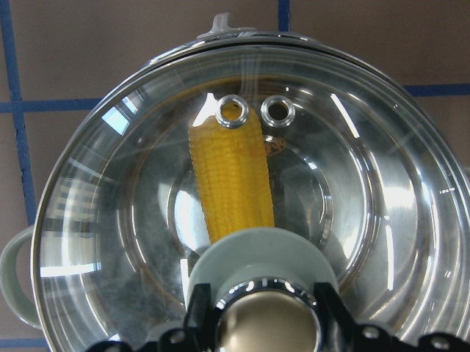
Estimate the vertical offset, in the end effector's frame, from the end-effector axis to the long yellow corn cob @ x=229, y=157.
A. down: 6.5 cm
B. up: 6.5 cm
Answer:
B. up: 6.5 cm
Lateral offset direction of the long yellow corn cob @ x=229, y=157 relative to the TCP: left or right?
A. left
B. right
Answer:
A. left
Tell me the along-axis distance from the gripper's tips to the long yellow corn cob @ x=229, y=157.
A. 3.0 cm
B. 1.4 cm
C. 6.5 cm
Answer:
C. 6.5 cm
